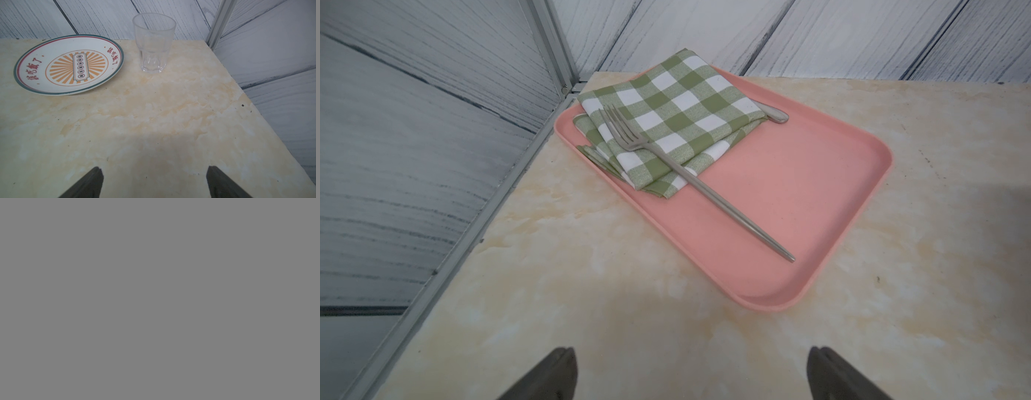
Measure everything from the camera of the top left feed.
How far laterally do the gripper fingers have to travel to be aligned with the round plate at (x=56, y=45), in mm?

Left: 226 mm.

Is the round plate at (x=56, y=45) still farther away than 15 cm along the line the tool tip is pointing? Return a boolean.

True

